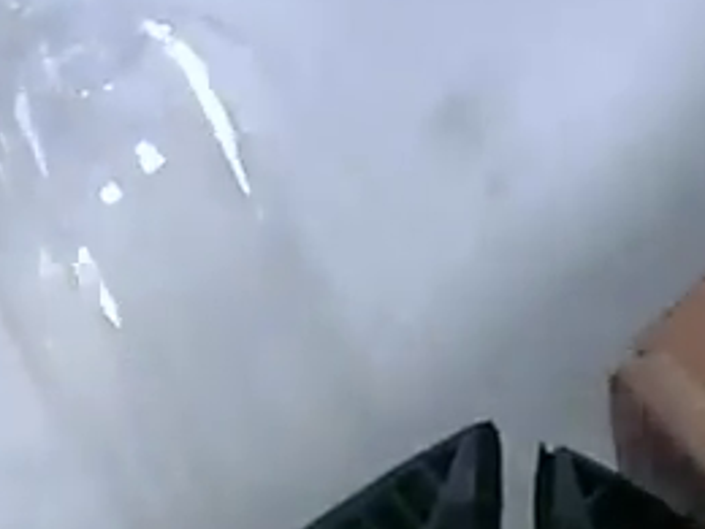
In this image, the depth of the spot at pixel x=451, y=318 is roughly 175 mm.
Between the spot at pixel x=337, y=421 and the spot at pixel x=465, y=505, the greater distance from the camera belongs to the spot at pixel x=337, y=421.
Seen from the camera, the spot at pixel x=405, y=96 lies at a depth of 193 mm.
